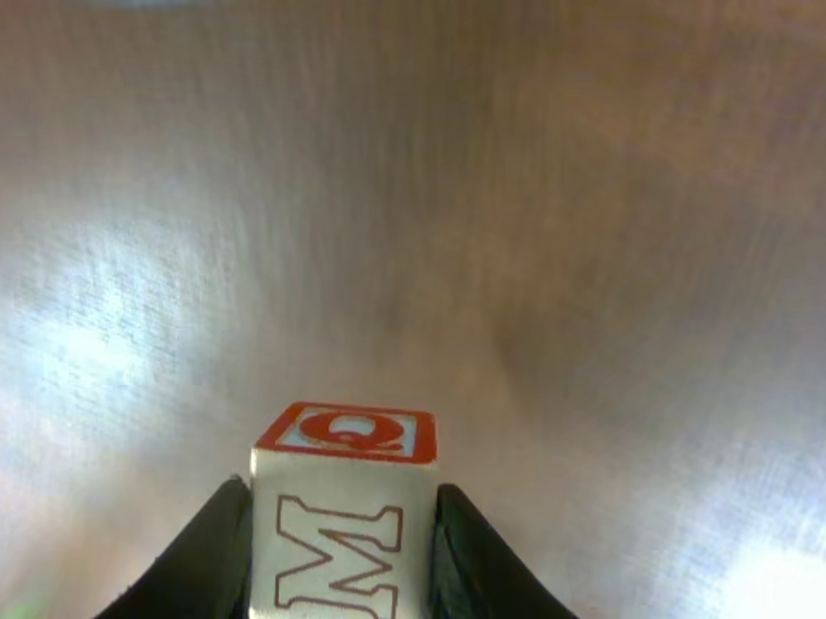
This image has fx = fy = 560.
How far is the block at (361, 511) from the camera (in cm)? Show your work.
True size ≈ 2.7 cm
Edge pixels: (253, 510), (433, 512)
Size in pixels = sqrt((433 - 253)^2 + (512 - 510)^2) = 180 px
Distance = focal length * true size / size in pixels = 560 * 2.7 / 180 = 8.4 cm
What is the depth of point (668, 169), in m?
0.101
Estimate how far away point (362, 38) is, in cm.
11.6
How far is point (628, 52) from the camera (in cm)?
9.8
